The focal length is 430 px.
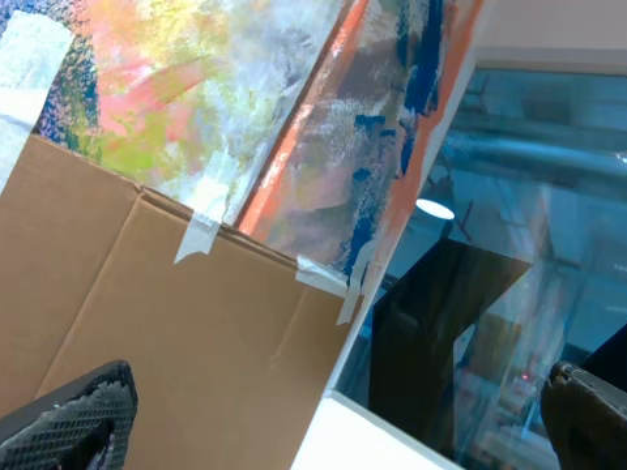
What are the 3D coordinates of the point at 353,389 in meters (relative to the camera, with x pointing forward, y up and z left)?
(0.962, -0.353, -0.092)

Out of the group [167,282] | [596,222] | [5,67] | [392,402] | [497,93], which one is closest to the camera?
[5,67]

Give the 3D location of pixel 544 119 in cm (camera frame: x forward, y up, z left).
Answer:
(91.6, 25.8, -51.5)

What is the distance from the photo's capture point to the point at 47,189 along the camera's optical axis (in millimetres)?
437

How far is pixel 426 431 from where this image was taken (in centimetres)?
84.9

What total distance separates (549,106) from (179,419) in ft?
3.17

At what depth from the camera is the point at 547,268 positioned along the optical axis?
815 mm

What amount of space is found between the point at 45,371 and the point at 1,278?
0.400 feet

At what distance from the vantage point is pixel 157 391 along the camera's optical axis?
0.60 metres

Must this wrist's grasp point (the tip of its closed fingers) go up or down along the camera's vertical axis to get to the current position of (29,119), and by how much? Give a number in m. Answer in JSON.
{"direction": "up", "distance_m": 0.143}

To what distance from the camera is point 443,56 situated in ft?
3.12

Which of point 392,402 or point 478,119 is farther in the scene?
point 478,119

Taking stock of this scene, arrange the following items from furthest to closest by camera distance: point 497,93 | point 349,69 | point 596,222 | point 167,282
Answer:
point 497,93 > point 596,222 > point 349,69 > point 167,282

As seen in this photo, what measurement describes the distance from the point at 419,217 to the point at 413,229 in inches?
1.27

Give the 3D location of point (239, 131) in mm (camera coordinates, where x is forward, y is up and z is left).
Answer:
(599, 145, 102)

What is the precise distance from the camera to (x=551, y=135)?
2.935 feet

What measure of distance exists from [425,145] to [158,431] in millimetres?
793

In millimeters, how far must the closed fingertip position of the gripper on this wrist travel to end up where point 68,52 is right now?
461

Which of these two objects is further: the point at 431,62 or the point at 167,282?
the point at 431,62

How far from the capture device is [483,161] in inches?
38.04

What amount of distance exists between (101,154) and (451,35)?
2.674 ft

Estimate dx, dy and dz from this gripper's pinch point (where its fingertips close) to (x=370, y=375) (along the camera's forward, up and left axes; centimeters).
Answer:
(85.9, -28.4, -12.6)

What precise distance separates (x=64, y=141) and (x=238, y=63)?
23.8 centimetres

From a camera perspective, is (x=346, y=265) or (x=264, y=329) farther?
(x=346, y=265)

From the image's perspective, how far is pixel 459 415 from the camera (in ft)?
2.70

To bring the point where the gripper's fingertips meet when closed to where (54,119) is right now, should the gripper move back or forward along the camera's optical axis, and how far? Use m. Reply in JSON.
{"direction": "forward", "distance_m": 0.334}

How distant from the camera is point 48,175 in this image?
17.10 inches
